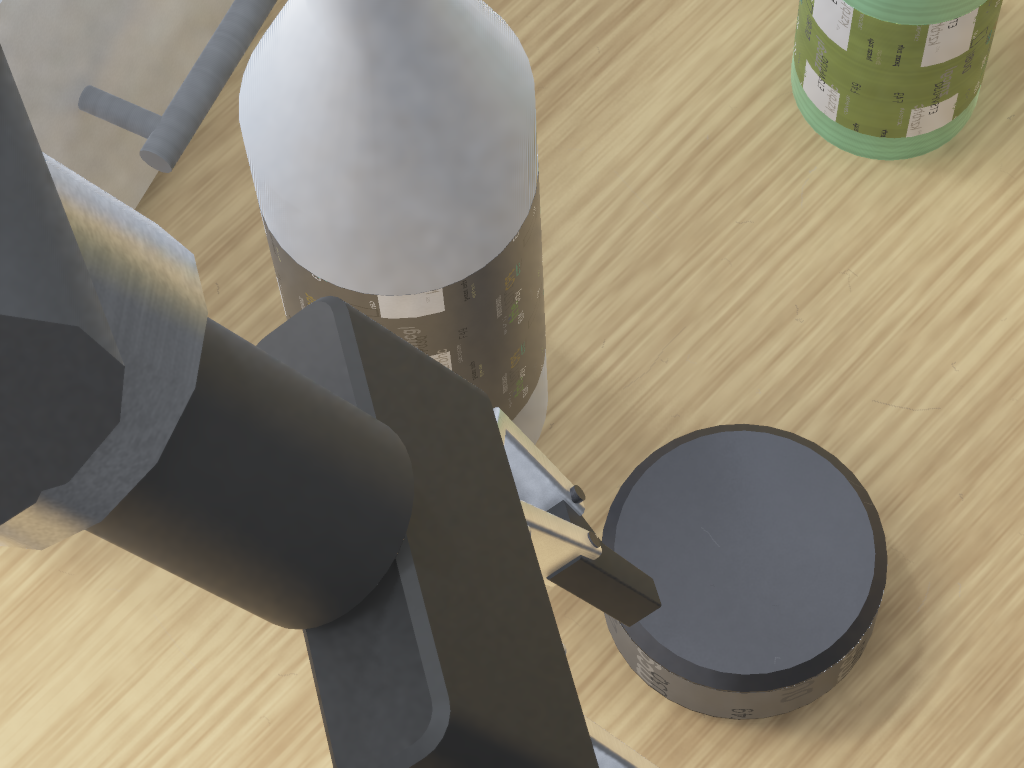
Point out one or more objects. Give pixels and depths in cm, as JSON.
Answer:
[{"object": "can", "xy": [748, 570], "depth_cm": 79.0}]

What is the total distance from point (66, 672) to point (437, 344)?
0.577ft

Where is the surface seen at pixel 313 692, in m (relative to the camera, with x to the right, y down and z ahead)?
(-0.060, 0.094, 0.815)

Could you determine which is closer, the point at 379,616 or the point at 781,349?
the point at 379,616

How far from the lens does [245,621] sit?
0.825m

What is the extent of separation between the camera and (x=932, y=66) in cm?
83.2

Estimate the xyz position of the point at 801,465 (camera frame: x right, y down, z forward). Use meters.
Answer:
(0.087, 0.024, 0.803)

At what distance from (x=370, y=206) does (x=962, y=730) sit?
265 mm

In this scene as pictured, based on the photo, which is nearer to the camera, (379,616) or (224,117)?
(379,616)

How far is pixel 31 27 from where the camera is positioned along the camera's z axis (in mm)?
750

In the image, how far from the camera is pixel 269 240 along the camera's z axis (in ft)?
2.375

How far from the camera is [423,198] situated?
2.179ft

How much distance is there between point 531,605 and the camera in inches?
23.51

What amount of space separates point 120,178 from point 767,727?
0.878 feet

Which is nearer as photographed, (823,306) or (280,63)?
(280,63)

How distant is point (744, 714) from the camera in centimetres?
79.9

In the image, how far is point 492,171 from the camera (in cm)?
67.1

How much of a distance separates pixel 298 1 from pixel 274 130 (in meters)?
0.037
